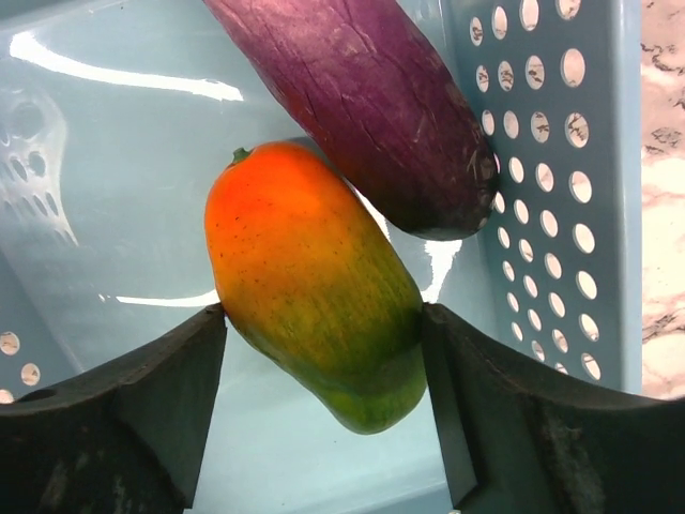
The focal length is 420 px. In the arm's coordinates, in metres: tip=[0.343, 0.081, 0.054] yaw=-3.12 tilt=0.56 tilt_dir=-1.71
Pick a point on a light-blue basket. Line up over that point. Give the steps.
Light-blue basket: at (132, 99)
Spot straight below the gripper: (329, 315)
Offset right in the image ≈ -0.068 m
Offset up in the image ≈ 0.074 m
Image right, in the arm's axes = (cos(yaw), sin(yaw)) = (cos(-3.12), sin(-3.12)) = (-1.000, -0.022)
Image up, in the arm's axes = (-sin(yaw), cos(yaw)) = (0.022, -1.000)
Move = offset right × image right + offset up × image up = -0.068 × (-1.000, -0.022) + 0.074 × (0.022, -1.000) = (0.070, -0.073) m
Goal = tip + move = (0.343, 0.081) + (0.070, -0.073) = (0.413, 0.008) m
Length of the move = √(0.070² + (-0.073)²) = 0.101 m
Lined up before moving (within 0.02 m)? 0.101 ≥ 0.02, so no
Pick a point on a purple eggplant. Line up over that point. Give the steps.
Purple eggplant: at (350, 66)
Spot straight below the gripper: (329, 315)
Offset right in the image ≈ 0.006 m
Offset up in the image ≈ 0.078 m
Image right, in the arm's axes = (cos(yaw), sin(yaw)) = (cos(-3.12), sin(-3.12)) = (-1.000, -0.022)
Image up, in the arm's axes = (-sin(yaw), cos(yaw)) = (0.022, -1.000)
Move = offset right × image right + offset up × image up = 0.006 × (-1.000, -0.022) + 0.078 × (0.022, -1.000) = (-0.004, -0.078) m
Goal = tip + move = (0.343, 0.081) + (-0.004, -0.078) = (0.339, 0.003) m
Length of the move = √((-0.004)² + (-0.078)²) = 0.078 m
Lined up before moving (within 0.02 m)? 0.078 ≥ 0.02, so no
